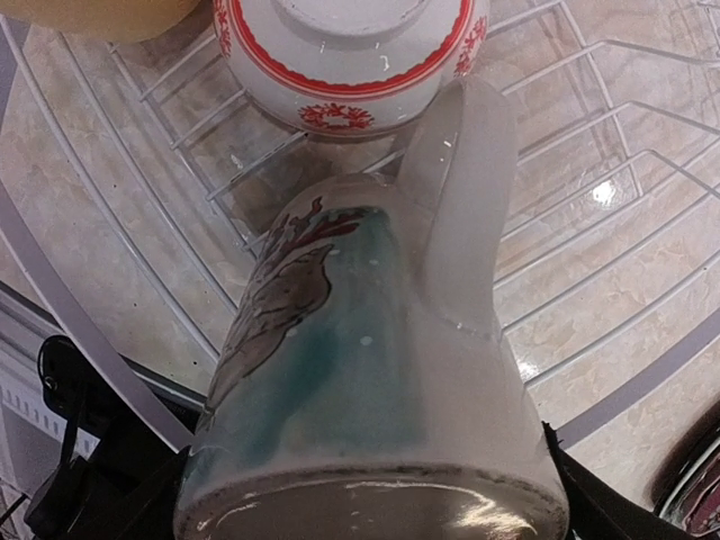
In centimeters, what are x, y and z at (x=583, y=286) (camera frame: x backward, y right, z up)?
(-21.7, 13.5, -0.9)

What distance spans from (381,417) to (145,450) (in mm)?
220

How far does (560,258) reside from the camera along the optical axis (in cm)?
21.0

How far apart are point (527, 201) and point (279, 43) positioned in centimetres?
14.9

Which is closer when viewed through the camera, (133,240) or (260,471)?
(260,471)

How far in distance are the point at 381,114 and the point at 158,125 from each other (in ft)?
0.40

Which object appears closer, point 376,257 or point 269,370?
point 269,370

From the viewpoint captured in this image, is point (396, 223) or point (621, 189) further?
point (621, 189)

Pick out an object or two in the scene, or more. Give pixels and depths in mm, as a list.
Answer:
- cream-and-teal ceramic mug (360, 372): 60 mm
- white red-trimmed bowl (339, 57): 107 mm

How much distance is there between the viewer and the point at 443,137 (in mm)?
131

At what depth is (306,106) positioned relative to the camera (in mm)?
126

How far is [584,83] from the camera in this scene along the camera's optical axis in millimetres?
174

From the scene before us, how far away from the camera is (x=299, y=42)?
10.4cm

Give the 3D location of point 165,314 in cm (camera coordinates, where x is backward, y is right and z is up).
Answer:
(-21.7, -11.6, -2.6)

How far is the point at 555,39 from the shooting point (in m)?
0.17

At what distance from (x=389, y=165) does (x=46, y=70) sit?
8.28 inches

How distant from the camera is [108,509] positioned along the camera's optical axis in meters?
0.14

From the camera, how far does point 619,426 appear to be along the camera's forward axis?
265 millimetres
